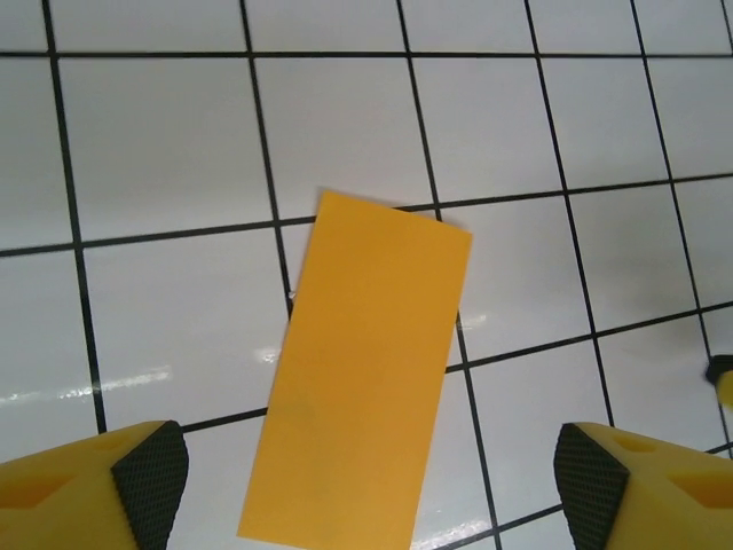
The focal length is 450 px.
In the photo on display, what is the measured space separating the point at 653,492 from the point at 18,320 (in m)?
0.255

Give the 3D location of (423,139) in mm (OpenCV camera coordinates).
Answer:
(37, -87, 285)

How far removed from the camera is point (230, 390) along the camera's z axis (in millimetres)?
237

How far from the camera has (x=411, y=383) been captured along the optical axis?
0.265 metres

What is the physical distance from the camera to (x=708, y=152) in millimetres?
356

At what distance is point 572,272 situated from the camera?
306 millimetres

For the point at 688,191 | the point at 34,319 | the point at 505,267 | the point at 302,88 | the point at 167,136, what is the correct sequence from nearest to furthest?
the point at 34,319, the point at 167,136, the point at 302,88, the point at 505,267, the point at 688,191

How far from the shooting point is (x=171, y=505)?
8.8 cm

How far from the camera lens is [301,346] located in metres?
0.249

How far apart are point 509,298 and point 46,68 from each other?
0.289 m

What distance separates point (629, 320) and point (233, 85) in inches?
11.85

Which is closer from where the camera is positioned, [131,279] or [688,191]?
[131,279]

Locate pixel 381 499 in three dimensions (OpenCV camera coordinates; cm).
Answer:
(1.0, 12.4, 25.3)

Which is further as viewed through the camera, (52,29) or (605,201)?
(605,201)

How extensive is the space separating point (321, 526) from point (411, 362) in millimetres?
101

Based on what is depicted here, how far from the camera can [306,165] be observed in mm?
262

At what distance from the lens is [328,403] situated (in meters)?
0.250
